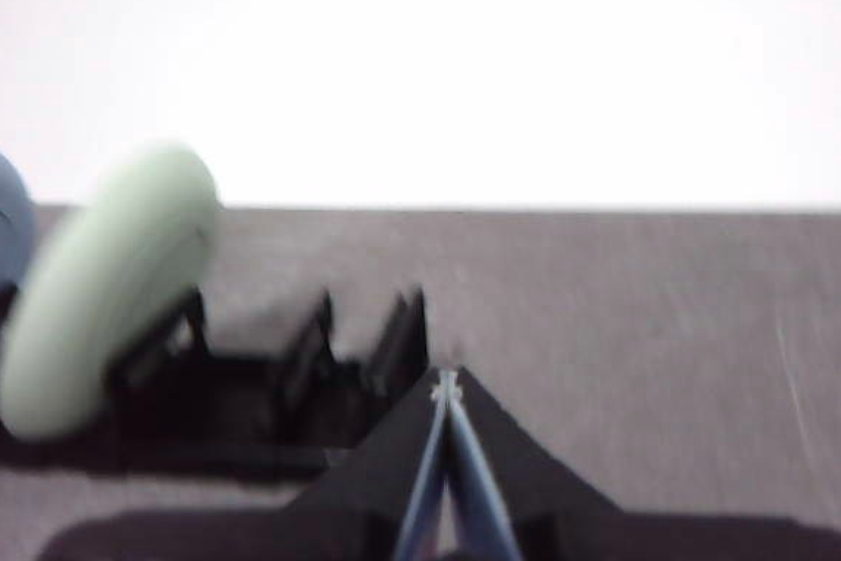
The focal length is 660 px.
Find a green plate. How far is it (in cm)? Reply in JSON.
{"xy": [105, 288], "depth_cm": 33.9}
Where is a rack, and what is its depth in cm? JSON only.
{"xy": [283, 382], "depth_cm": 38.7}
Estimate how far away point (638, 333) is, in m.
0.52
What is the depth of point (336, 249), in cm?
69.9
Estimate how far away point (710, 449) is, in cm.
40.1
